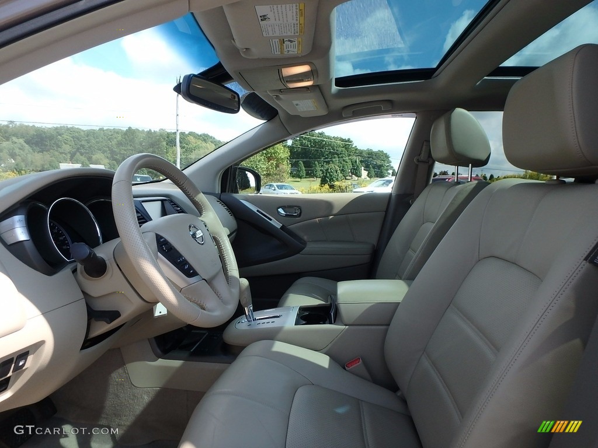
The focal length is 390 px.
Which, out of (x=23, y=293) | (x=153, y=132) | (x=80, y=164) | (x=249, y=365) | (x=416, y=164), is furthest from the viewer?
(x=416, y=164)

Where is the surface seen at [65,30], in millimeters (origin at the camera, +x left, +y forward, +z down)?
(368, 618, -306)

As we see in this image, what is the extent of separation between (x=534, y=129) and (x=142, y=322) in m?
1.37

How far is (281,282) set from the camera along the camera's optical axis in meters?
2.63

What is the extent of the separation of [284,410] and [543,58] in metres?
1.97

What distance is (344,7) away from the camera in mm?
1488

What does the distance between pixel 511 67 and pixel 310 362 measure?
1806mm

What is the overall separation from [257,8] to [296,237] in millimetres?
1664

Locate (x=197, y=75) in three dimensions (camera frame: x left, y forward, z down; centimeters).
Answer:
(45, 174, -66)

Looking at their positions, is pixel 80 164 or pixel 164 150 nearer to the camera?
pixel 80 164

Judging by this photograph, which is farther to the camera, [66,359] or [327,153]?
[327,153]

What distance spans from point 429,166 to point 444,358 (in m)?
1.79

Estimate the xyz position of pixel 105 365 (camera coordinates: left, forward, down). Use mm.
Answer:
(747, 1515, 548)

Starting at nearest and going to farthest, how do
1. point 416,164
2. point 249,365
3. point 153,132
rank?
point 249,365
point 153,132
point 416,164

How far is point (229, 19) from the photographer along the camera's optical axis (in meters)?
1.32

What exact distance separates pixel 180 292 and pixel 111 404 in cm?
78

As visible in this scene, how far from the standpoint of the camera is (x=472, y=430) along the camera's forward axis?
0.75 m

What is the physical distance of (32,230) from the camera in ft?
3.64

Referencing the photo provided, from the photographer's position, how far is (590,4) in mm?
1419

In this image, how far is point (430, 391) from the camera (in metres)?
1.04

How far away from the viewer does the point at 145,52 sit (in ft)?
4.74

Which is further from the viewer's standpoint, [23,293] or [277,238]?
[277,238]

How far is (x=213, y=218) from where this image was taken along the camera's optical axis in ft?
4.83
